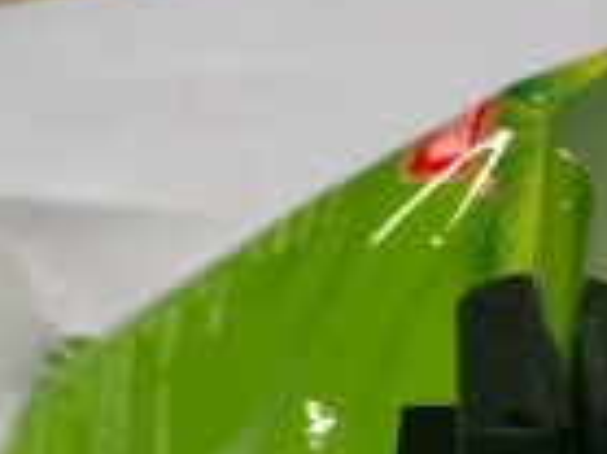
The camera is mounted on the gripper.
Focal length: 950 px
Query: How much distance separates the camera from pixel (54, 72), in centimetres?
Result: That's 46.0 cm.
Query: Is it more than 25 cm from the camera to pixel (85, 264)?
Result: yep
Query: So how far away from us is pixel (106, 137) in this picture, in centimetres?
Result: Pixel (106, 137) sits about 38.4 cm away.
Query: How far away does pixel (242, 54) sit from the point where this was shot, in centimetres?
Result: Looks like 38.7 cm.
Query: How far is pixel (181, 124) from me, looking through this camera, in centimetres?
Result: Its depth is about 36.5 cm.
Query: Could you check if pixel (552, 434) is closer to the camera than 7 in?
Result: yep
